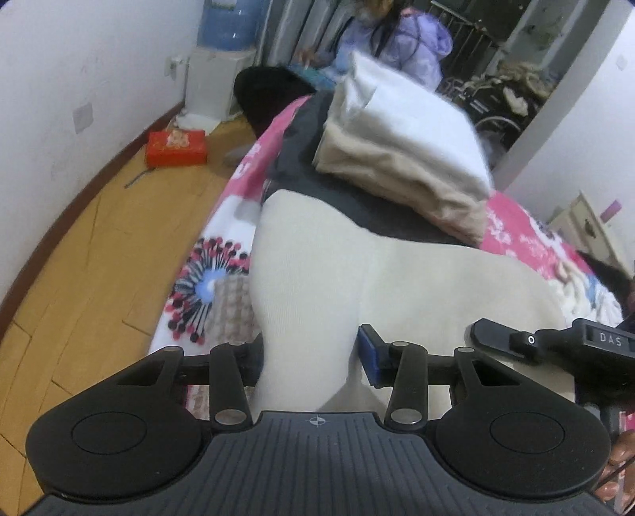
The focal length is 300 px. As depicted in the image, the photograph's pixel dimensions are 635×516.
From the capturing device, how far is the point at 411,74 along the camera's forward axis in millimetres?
751

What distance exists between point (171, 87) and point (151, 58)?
23.4cm

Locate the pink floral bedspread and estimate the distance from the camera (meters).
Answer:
[523, 237], 0.601 meters

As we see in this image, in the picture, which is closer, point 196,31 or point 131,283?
point 131,283

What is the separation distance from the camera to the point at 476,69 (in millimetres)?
2198

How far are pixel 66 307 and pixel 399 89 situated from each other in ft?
3.010

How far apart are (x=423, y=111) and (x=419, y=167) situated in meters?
0.090

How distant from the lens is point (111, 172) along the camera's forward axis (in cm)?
85.1

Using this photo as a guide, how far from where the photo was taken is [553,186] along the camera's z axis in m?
1.388

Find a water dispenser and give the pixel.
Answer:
(222, 59)

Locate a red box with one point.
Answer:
(176, 147)

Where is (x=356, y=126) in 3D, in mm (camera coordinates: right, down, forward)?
(36, -135, 270)

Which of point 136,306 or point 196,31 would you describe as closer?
point 136,306

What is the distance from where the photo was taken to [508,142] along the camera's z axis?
1.581m

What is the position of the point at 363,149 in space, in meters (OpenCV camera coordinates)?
(0.042, -0.112, 0.274)

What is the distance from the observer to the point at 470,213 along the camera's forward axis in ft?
1.003

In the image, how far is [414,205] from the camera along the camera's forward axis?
31.3cm

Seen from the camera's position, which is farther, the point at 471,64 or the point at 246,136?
the point at 471,64

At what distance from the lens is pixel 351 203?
0.313m

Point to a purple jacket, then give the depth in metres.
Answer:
[404, 40], 0.681 metres

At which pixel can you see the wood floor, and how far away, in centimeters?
(79, 278), 66.1 centimeters

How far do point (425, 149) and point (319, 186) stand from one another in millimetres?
118
